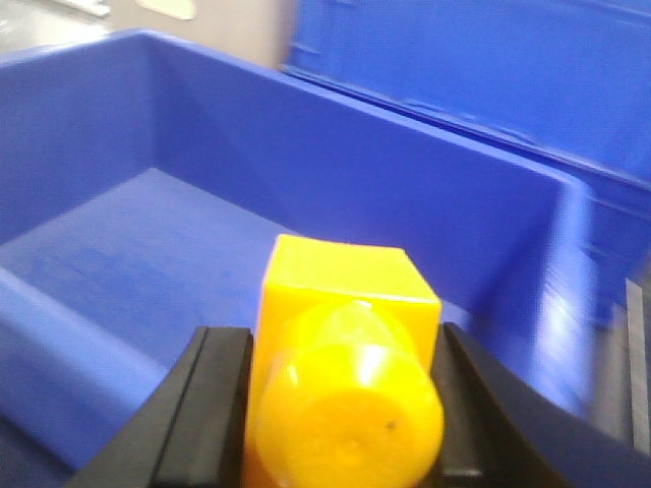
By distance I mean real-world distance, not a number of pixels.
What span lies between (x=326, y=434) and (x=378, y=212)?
17.59 inches

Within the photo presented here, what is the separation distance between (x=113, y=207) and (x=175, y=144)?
104 millimetres

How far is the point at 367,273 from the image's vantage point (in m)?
0.11

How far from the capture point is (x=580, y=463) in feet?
0.20

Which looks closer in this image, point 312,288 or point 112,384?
point 312,288

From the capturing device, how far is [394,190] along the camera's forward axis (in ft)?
1.63

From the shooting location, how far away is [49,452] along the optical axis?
0.33m

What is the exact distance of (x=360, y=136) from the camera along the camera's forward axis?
489 mm

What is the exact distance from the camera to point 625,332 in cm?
52.7

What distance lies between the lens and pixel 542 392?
0.23 meters

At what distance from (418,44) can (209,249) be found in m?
0.29

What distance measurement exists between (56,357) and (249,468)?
0.530 feet

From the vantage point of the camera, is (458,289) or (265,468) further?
(458,289)

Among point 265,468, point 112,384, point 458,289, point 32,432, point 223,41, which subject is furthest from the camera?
point 223,41

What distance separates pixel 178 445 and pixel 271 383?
1.6 centimetres

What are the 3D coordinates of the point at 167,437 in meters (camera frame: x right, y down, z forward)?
(-0.024, 0.031, 0.075)

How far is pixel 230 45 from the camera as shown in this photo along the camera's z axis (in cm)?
56.1

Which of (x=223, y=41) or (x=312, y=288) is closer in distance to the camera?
(x=312, y=288)

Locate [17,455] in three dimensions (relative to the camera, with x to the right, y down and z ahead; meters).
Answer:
(-0.199, 0.147, 0.327)

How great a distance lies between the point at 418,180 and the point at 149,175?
0.34m

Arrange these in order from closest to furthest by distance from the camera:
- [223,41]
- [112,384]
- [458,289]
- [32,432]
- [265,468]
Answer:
1. [265,468]
2. [112,384]
3. [32,432]
4. [458,289]
5. [223,41]

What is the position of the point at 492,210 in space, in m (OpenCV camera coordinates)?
(0.151, -0.016, 0.460)

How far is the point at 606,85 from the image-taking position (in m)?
0.43
